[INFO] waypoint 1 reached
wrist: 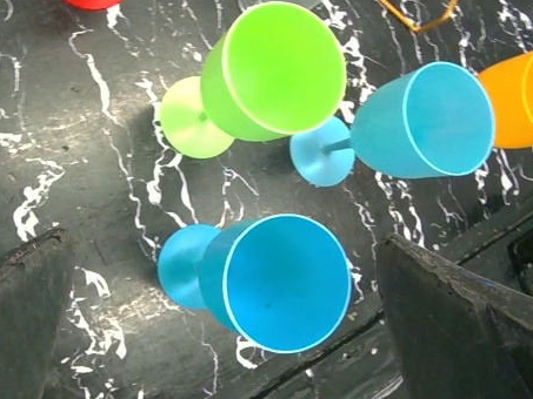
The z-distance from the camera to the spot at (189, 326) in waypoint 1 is 0.45 m.
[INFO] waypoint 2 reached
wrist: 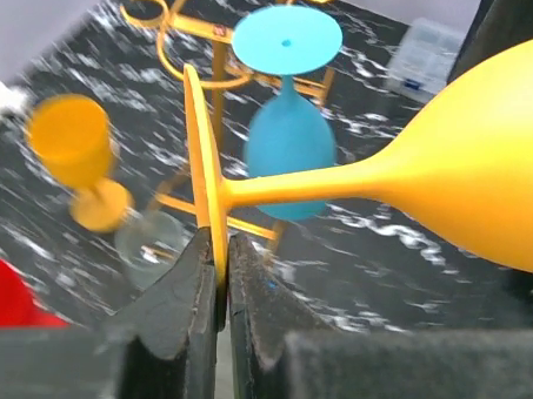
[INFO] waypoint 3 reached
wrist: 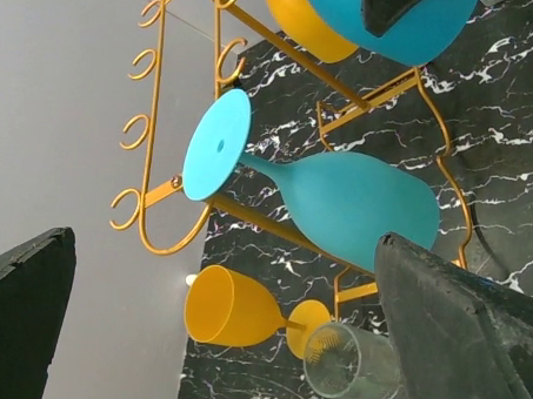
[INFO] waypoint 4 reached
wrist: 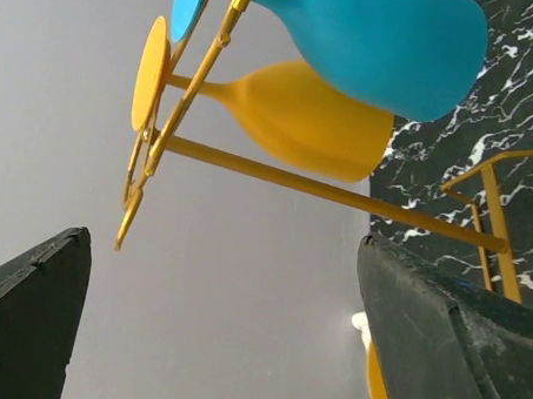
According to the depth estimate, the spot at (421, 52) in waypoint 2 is 0.78 m from the camera.
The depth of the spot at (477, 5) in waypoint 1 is 0.62 m.
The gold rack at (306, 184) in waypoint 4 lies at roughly 0.34 m from the camera.
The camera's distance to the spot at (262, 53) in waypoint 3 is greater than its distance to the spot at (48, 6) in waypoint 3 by 0.19 m.
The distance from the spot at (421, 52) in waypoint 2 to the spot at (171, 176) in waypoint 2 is 0.42 m.
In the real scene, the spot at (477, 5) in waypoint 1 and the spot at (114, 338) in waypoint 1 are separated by 0.56 m, point to point.
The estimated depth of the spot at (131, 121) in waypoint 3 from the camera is 0.80 m.
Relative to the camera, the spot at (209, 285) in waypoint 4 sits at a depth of 0.55 m.
